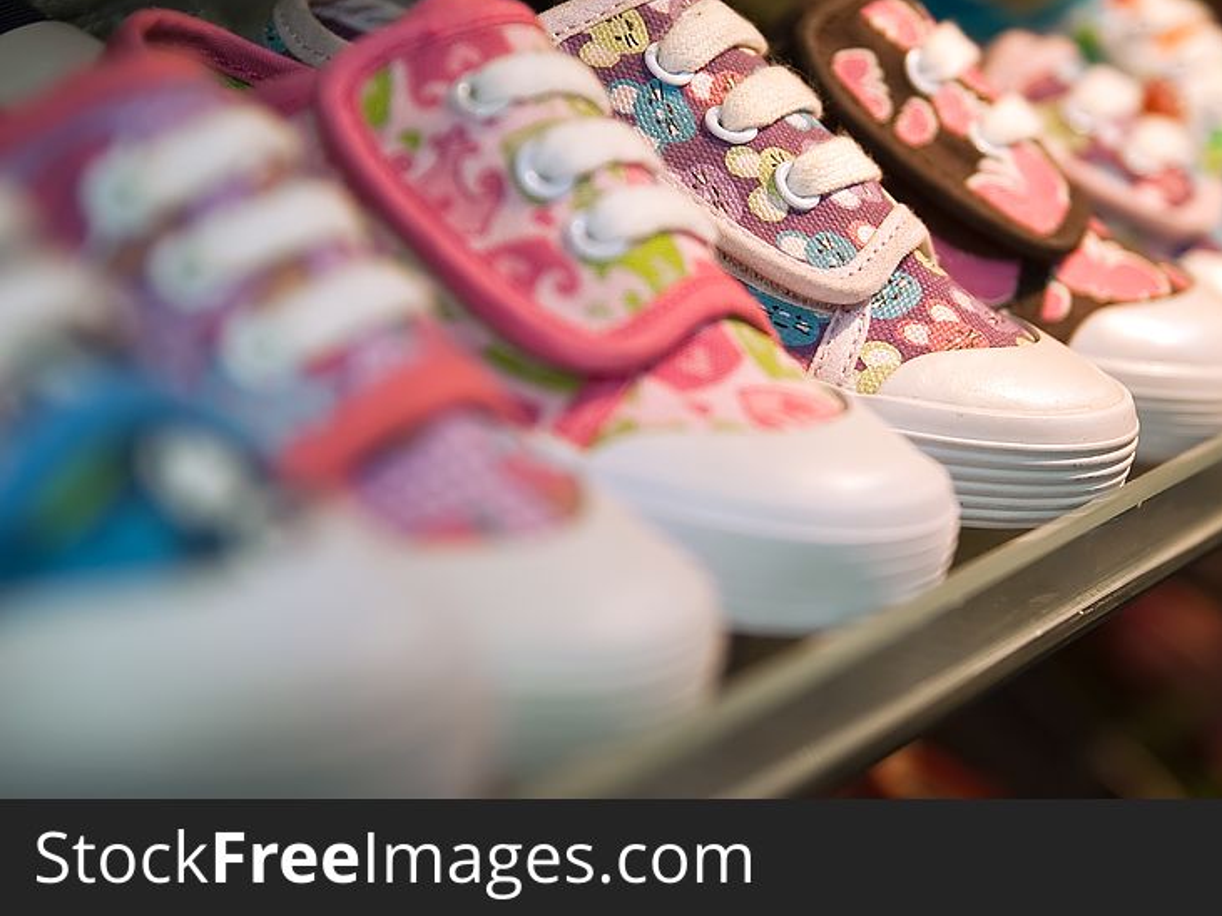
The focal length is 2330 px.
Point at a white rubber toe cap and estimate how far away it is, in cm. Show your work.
Location: (794, 513)
Endpoints: (594, 477), (952, 544)
Apparent span = √((952 - 594)² + (544 - 477)²) = 364 px
Real span ≈ 5.7 cm
Depth = focal length × real span / apparent span = 2330 × 5.7 / 364 = 36.5 cm
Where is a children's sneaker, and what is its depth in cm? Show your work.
Location: (614, 305)
Endpoints: (186, 17), (901, 599)
Apparent span = √((901 - 186)² + (599 - 17)²) = 922 px
Real span ≈ 14.7 cm
Depth = focal length × real span / apparent span = 2330 × 14.7 / 922 = 37.1 cm
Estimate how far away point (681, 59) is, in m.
0.431
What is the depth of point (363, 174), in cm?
36.6
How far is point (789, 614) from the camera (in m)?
0.367
